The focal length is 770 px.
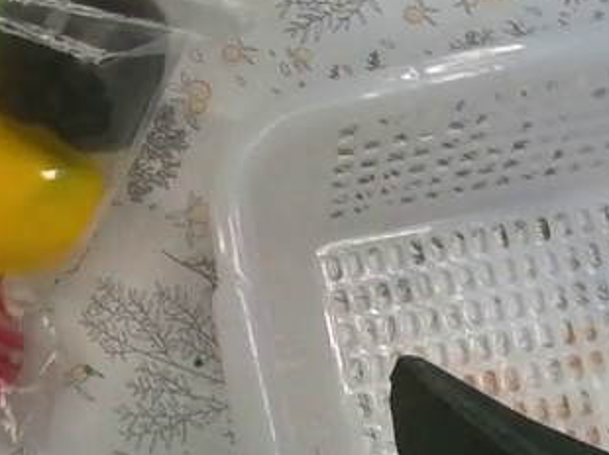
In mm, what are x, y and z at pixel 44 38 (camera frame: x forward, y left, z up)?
(250, 86, 63)

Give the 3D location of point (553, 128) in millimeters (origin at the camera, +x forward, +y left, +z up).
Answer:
(314, -93, 37)

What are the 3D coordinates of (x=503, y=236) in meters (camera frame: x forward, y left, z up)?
(0.371, -0.089, -0.005)

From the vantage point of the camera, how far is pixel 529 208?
37.3cm

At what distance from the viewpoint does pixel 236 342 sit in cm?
25.1

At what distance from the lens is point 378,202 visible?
0.344 metres

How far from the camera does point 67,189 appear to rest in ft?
0.905

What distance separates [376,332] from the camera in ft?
1.176

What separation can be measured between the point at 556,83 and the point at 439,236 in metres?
0.104

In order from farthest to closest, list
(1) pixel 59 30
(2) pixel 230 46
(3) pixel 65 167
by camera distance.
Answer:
(2) pixel 230 46
(3) pixel 65 167
(1) pixel 59 30

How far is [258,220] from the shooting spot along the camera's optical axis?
0.266 metres

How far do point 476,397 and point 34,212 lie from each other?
19.7 cm

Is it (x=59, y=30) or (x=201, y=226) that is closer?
(x=59, y=30)

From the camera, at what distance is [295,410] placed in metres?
0.266

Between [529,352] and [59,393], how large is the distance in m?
0.214

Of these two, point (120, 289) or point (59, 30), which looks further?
point (120, 289)

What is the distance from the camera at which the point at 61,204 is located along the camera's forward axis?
0.909ft

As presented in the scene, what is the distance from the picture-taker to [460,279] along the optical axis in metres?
0.366

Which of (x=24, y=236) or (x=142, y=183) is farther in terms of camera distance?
(x=142, y=183)

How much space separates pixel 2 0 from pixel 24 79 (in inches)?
1.03

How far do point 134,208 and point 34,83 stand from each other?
0.370 feet

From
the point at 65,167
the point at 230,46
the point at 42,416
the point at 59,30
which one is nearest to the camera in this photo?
the point at 59,30

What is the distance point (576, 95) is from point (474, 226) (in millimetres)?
90
